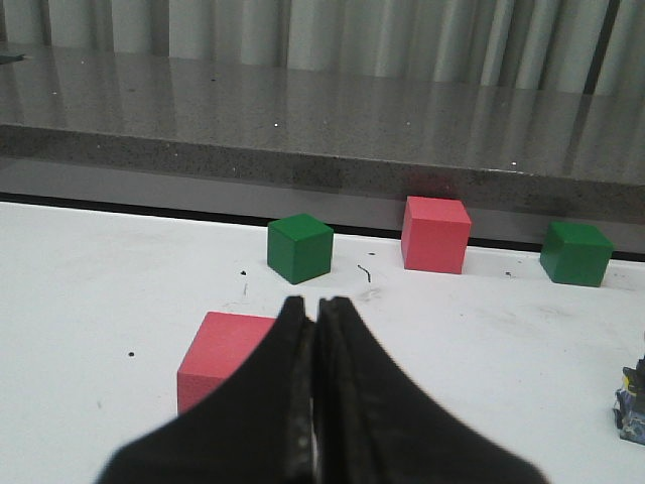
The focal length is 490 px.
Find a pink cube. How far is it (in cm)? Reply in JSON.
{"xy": [437, 224], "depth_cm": 49.6}
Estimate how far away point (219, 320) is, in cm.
32.2
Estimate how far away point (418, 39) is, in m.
1.101
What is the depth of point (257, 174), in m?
0.568
